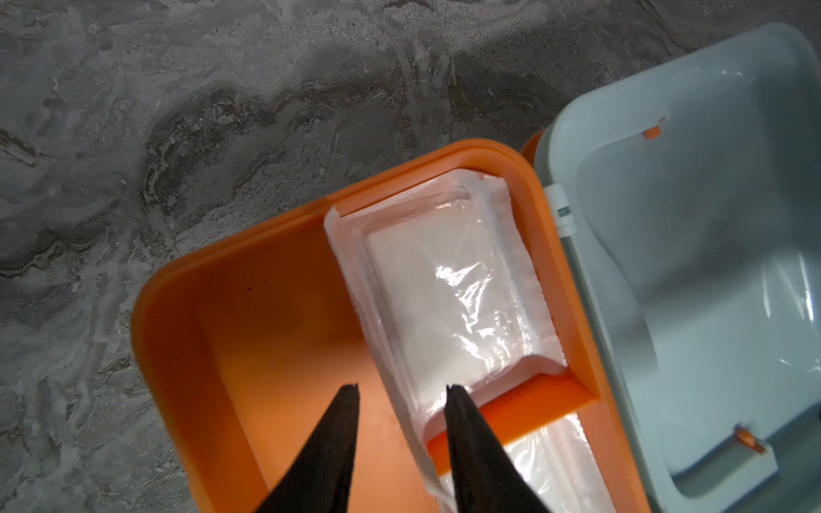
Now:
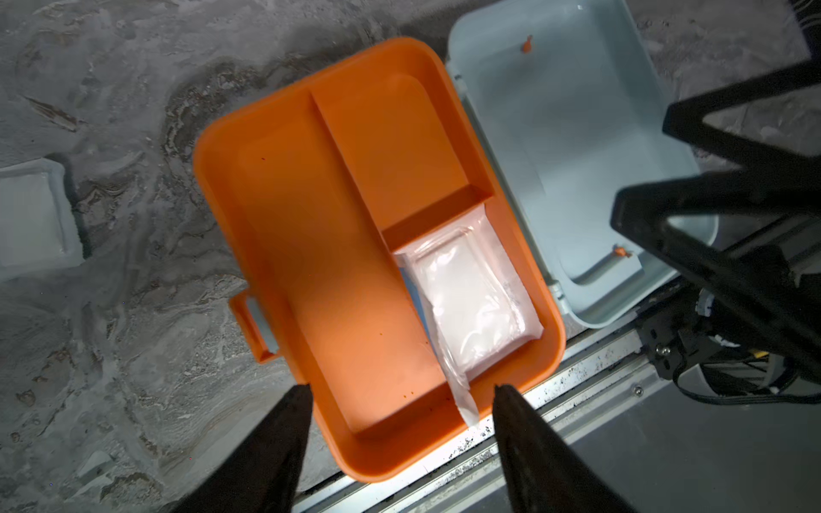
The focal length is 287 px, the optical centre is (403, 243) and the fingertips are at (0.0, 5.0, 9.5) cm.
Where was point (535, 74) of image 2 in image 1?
[660, 171]
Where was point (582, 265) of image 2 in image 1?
[690, 457]
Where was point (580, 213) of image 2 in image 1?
[704, 390]
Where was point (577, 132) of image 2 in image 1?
[712, 263]
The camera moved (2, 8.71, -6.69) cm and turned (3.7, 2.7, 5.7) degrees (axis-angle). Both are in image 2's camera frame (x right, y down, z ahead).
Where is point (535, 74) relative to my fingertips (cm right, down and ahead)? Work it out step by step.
Match in image 1: (660, 171)
Lens distortion: small, but non-square pixels can throw off triangulation
Estimated depth ≈ 22.4 cm
Right of the camera ≈ 10.3 cm
Down from the camera ≈ -12.3 cm
From the fingertips = (right, down, depth) − fingertips = (10.3, -12.3, 22.4) − (0.0, 5.0, 9.5) = (10.3, -17.3, 12.9) cm
Between the fingers? no
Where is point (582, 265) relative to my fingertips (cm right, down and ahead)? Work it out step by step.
Match in image 1: (690, 457)
Lens distortion: small
Without the rotation = (690, 457) rotated by (-3.7, -2.7, -5.7) degrees = (697, 446)
Parallax in y = 446 − 265 = 181 px
Pixels from centre = 446 − 243 = 203 px
Depth = (focal length × move down − pixels from centre × move ahead) ÷ parallax = (287 × 8.71 − 203 × (-6.69)) ÷ 181 = (2499.77 − (-1358.07)) ÷ 181 = 3857.84 ÷ 181 = 21.3 cm
Right of the camera ≈ 13.2 cm
Down from the camera ≈ 1.5 cm
From the fingertips = (right, down, depth) − fingertips = (13.2, 1.5, 21.3) − (0.0, 5.0, 9.5) = (13.2, -3.5, 11.8) cm
Between the fingers? no
